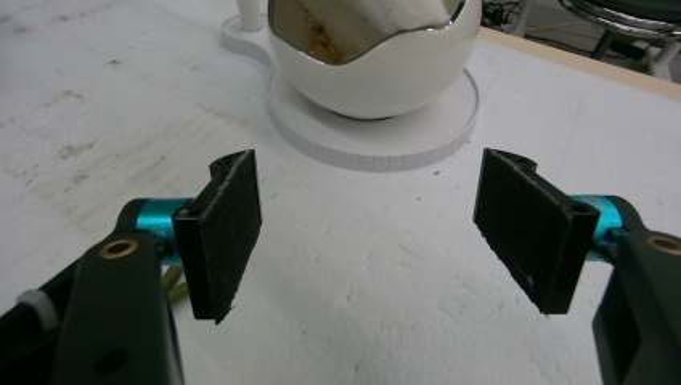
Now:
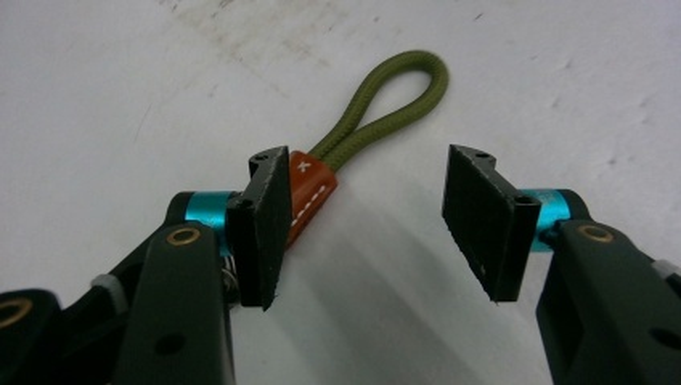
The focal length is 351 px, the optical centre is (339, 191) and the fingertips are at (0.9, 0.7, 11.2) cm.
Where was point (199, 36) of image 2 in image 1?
[50, 206]
